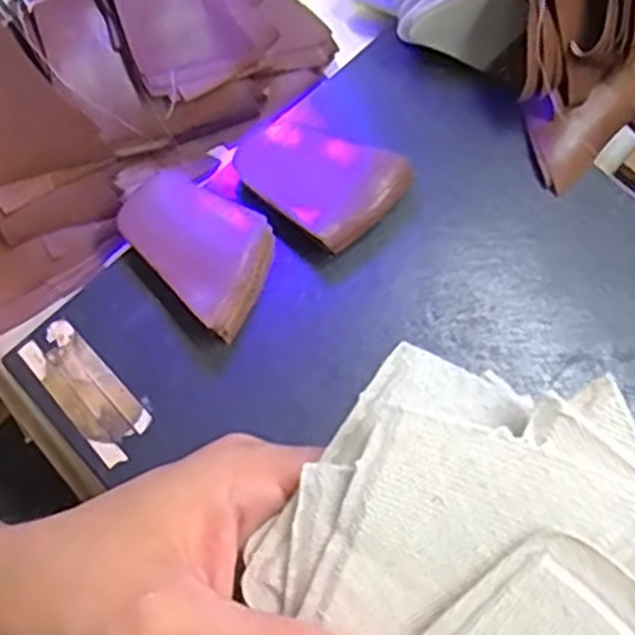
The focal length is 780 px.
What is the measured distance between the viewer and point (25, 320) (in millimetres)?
439

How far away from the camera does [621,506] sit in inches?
6.00

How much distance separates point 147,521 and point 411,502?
0.063 metres

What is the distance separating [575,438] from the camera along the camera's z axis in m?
0.157

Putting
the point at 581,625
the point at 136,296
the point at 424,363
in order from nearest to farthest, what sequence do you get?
the point at 581,625, the point at 424,363, the point at 136,296

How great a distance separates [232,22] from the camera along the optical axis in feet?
1.385

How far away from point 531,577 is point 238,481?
70 mm

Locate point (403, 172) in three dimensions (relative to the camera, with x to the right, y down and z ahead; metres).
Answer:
(0.045, -0.076, 0.411)

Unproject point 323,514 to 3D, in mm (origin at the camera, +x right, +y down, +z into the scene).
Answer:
(1, 45, 179)

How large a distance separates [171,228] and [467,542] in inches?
10.82

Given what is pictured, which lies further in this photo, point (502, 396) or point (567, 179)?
point (567, 179)

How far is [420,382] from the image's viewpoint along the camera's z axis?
17.4cm

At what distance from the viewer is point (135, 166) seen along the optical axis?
441 millimetres

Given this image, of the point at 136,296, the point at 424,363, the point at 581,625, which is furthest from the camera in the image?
the point at 136,296

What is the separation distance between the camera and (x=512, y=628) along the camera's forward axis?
0.522 feet

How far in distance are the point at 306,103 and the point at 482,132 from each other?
10.0 cm

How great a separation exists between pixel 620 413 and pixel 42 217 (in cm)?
35.5

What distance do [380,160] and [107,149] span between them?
15.0 centimetres

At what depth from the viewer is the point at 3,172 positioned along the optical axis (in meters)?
0.414

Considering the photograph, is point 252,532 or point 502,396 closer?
point 502,396

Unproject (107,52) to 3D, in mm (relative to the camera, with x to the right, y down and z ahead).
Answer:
(-110, -139, 404)

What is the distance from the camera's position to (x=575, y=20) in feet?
1.290

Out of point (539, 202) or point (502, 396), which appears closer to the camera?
point (502, 396)
